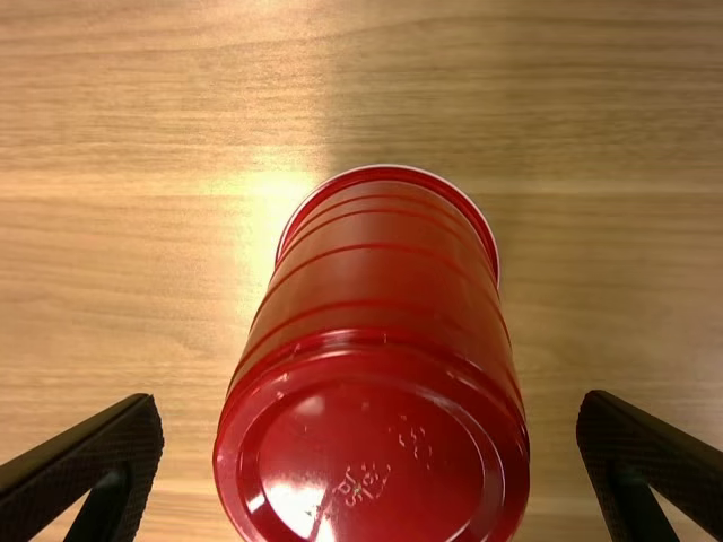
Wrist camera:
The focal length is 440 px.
| deeper of point (705, 287) and point (68, 469) | Point (705, 287) |
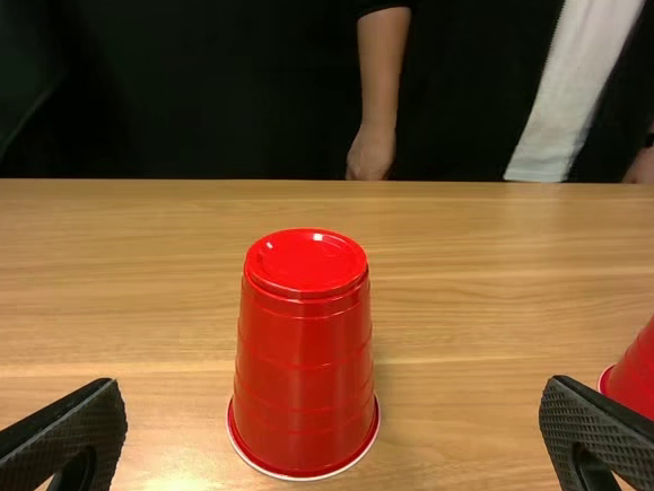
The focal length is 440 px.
| deeper of point (530, 104) and point (252, 349) | Point (530, 104) |
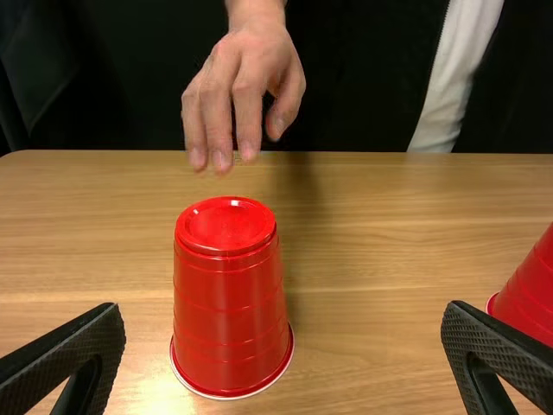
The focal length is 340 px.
| deeper of point (361, 237) and point (439, 385) | Point (361, 237) |
